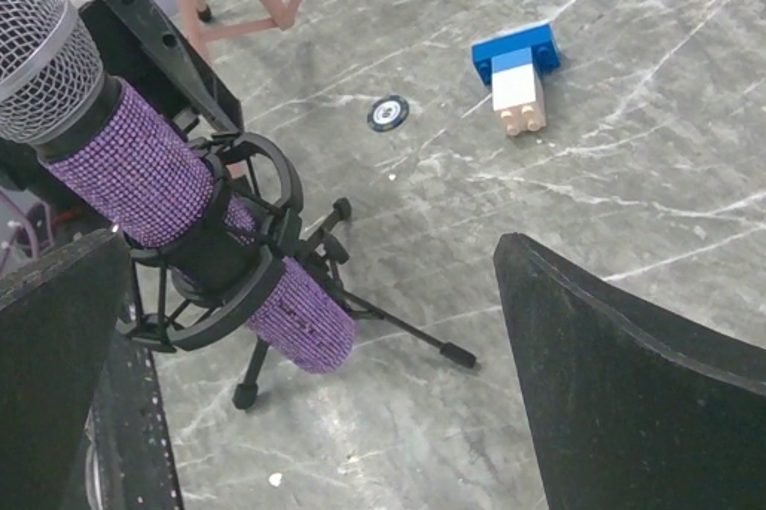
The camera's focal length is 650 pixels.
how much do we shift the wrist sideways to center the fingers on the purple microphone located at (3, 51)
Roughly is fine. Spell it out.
four inches left
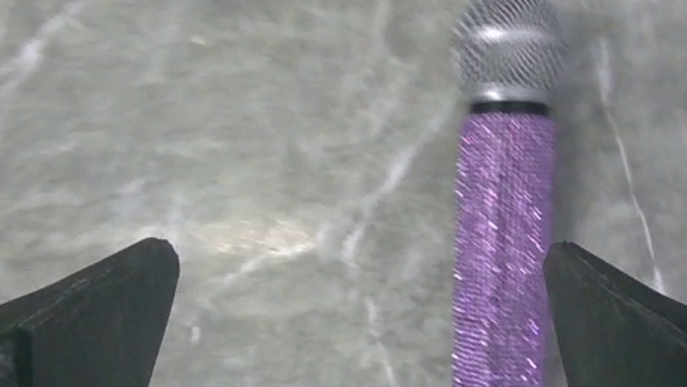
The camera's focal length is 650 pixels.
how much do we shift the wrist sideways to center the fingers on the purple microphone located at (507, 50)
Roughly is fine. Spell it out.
two inches right
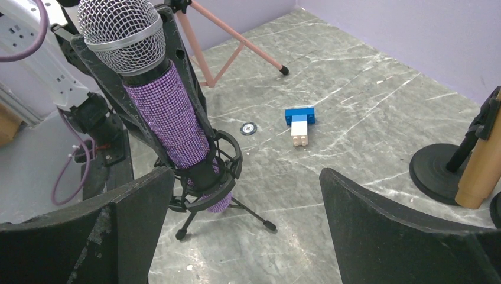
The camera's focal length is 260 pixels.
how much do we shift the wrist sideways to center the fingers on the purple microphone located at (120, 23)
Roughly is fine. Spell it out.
four inches left
